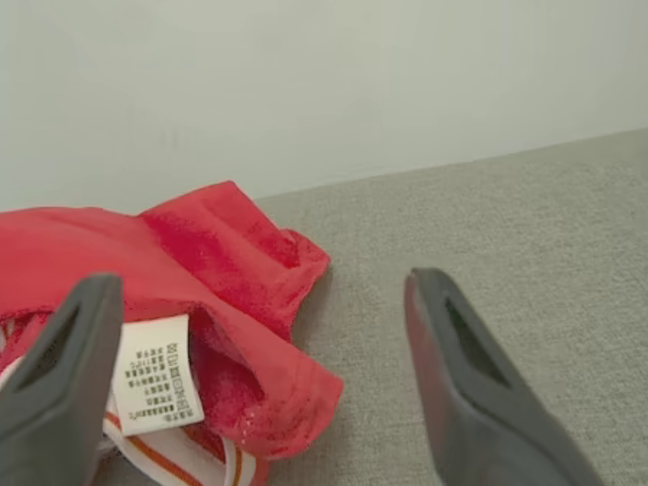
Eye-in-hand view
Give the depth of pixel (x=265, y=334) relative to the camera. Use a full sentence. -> The estimated depth of pixel (x=265, y=334) from the camera is 21.1 centimeters.
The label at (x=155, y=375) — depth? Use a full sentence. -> The z-distance from the camera to the label at (x=155, y=375) is 19.3 centimeters.
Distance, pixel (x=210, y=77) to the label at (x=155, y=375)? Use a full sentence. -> The Euclidean distance from pixel (x=210, y=77) to the label at (x=155, y=375) measures 46.2 centimeters.
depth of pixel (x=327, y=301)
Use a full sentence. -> The estimated depth of pixel (x=327, y=301) from the camera is 32.9 centimeters.
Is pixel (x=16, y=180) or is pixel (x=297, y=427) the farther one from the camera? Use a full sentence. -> Of pixel (x=16, y=180) and pixel (x=297, y=427), the one with the larger depth is pixel (x=16, y=180).
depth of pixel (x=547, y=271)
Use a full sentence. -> Seen from the camera, pixel (x=547, y=271) lies at a depth of 32.3 centimeters.
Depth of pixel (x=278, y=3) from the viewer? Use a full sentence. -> In this image, the depth of pixel (x=278, y=3) is roughly 59.0 centimeters.
